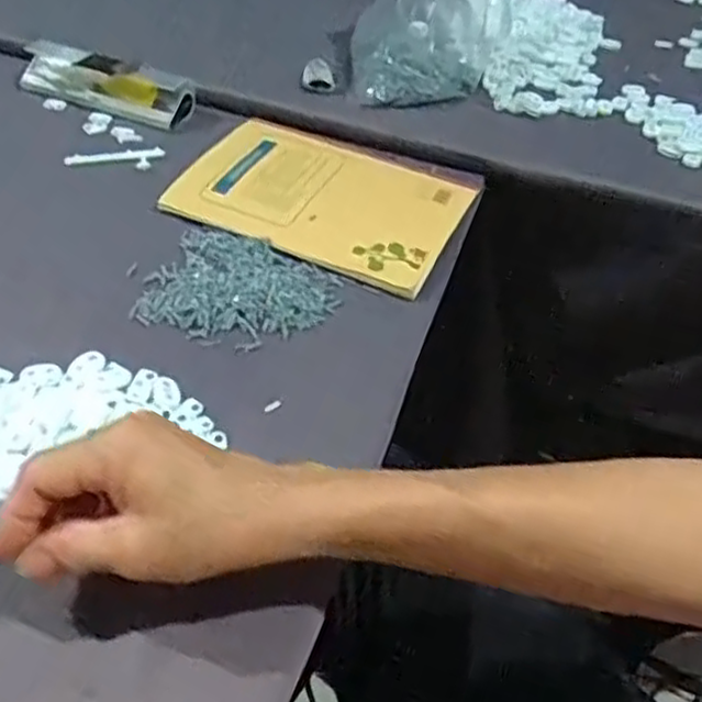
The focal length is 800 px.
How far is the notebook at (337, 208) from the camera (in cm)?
61.5
